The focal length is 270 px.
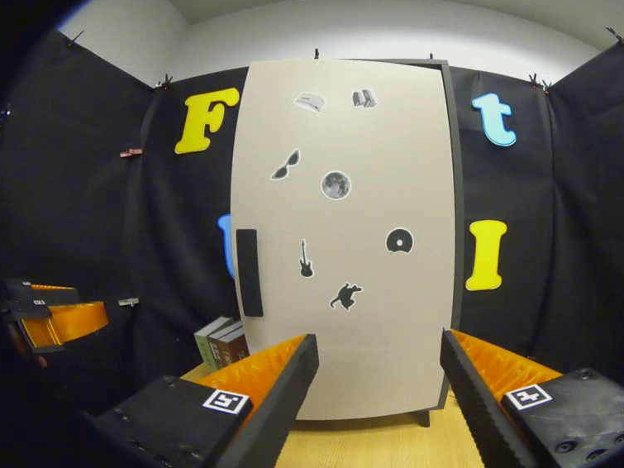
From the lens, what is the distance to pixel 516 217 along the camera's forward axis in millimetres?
718

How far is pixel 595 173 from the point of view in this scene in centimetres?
45.1

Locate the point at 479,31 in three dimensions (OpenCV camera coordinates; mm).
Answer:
(753, -1157, 737)

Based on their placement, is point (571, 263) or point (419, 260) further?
point (571, 263)

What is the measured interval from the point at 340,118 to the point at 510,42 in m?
1.32

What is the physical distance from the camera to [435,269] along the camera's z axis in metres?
0.35

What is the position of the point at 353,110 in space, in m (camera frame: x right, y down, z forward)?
(0.051, -0.198, 0.336)

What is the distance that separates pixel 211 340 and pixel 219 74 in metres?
0.99

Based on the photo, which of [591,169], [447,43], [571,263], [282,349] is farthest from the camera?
[447,43]

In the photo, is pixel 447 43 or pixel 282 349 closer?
pixel 282 349

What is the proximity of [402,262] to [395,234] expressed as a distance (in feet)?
0.15

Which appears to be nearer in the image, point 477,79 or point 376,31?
point 477,79

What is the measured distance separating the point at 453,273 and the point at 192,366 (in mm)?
1094

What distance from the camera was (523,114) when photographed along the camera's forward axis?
0.68 m

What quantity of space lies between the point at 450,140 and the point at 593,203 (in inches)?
26.95

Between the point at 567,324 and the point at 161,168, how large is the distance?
1621 mm

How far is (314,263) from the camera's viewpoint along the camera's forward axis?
0.35 meters

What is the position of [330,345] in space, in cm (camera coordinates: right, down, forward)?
(1.8, 18.0, 34.9)

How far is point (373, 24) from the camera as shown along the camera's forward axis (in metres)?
0.87

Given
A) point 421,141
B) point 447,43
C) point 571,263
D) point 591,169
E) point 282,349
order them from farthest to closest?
point 447,43 → point 571,263 → point 591,169 → point 421,141 → point 282,349

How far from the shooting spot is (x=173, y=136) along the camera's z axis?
837 mm

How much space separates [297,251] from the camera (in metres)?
0.35

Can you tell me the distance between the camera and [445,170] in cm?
34.5
